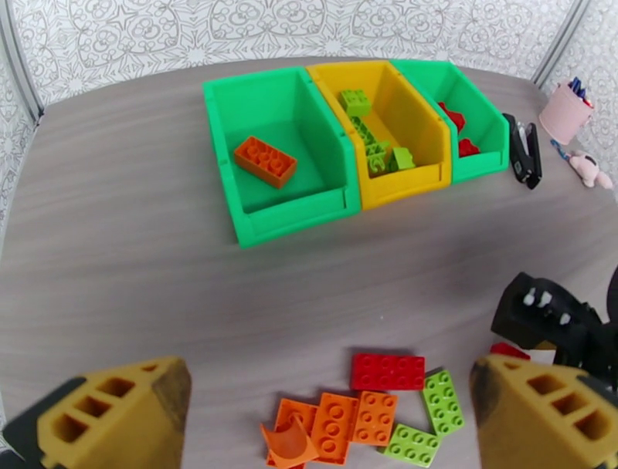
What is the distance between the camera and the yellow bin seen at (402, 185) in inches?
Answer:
About 12.8 inches
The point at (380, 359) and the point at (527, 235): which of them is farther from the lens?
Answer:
The point at (527, 235)
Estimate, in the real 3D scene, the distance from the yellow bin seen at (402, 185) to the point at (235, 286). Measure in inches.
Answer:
About 7.6 inches
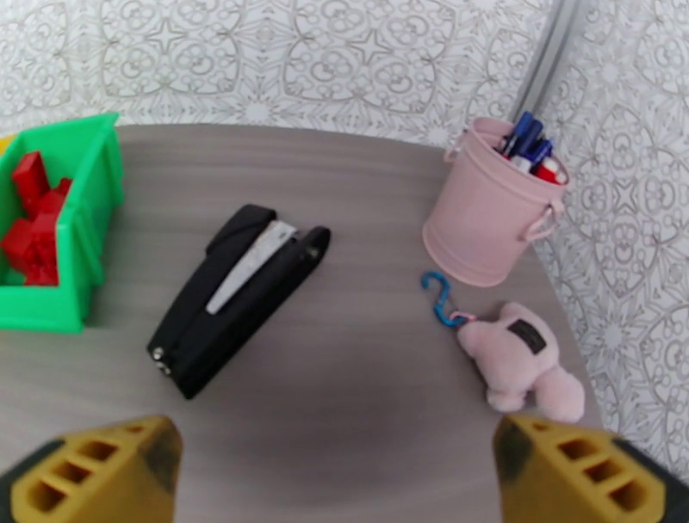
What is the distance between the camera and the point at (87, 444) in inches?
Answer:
About 2.5 inches
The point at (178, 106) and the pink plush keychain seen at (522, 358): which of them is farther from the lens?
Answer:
The point at (178, 106)
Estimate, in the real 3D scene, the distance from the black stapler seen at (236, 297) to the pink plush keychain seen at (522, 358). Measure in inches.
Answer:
About 7.4 inches
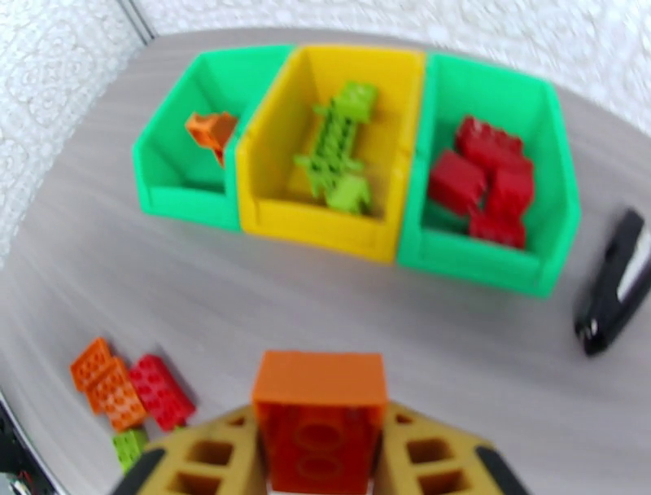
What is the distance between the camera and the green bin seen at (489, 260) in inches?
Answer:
About 8.2 inches
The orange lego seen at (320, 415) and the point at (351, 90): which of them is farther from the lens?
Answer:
The point at (351, 90)
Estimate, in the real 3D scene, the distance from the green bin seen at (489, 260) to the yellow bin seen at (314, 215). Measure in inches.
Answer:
About 4.9 inches
